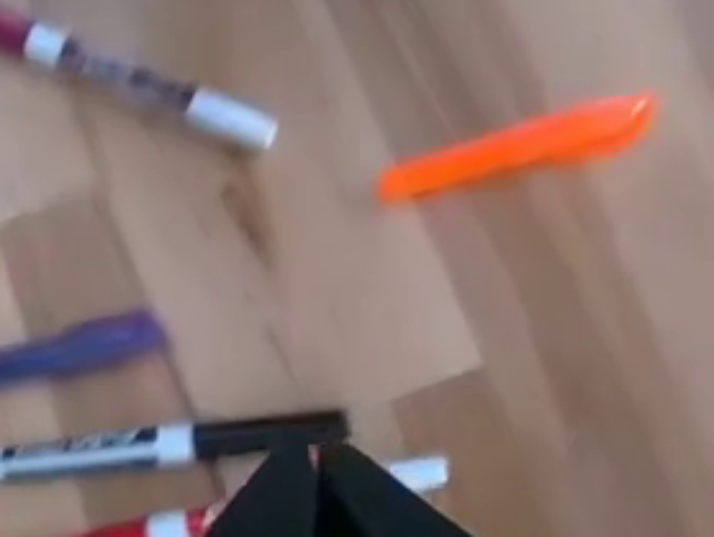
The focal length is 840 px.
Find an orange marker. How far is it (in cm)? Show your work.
Position in the image: (581, 134)
Endpoints: (382, 183), (653, 115)
Size in pixels = sqrt((653 - 382)^2 + (183 - 115)^2) = 279 px
Actual size: about 8.7 cm
Depth = focal length * actual size / size in pixels = 840 * 8.7 / 279 = 26.2 cm
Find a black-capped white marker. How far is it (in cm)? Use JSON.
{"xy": [165, 445], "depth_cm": 24.9}
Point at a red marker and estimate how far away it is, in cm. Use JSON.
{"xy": [24, 37], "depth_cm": 29.0}
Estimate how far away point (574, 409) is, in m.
0.251
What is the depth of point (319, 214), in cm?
27.0
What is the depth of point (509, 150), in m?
0.261
